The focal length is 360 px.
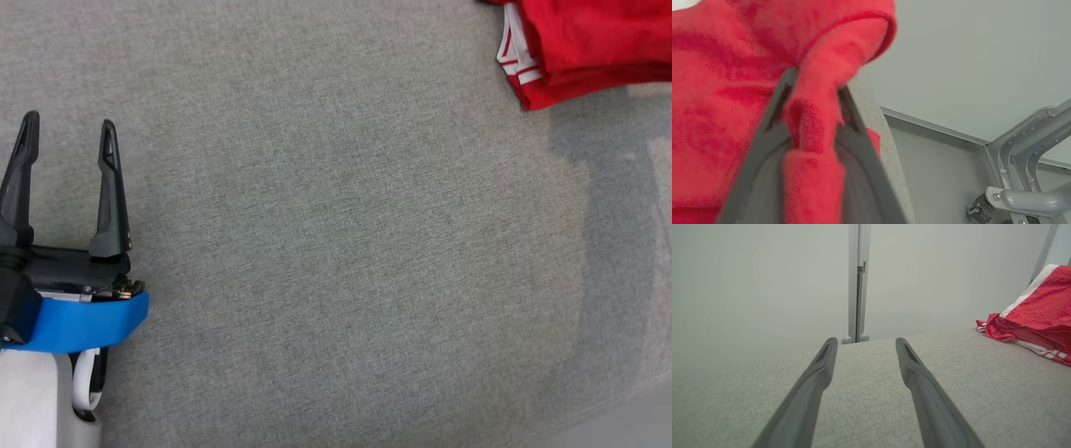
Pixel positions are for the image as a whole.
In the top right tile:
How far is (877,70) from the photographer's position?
707 millimetres

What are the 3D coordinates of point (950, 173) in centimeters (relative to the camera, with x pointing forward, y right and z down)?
(81.8, 16.2, 12.6)

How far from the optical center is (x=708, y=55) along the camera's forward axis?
131mm

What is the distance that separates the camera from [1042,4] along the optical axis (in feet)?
2.062

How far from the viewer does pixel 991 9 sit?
62.3 cm

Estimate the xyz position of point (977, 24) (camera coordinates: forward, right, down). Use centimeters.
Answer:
(64.7, 18.3, -15.4)

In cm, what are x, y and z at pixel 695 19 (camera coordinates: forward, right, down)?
(13.3, -7.1, -3.7)

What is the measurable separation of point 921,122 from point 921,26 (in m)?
0.286

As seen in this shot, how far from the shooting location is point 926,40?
658mm

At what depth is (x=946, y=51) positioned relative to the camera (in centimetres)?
69.2

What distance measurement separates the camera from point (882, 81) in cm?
73.9

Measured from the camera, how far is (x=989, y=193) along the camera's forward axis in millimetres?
766

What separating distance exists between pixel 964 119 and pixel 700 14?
0.802m

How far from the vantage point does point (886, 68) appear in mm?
708
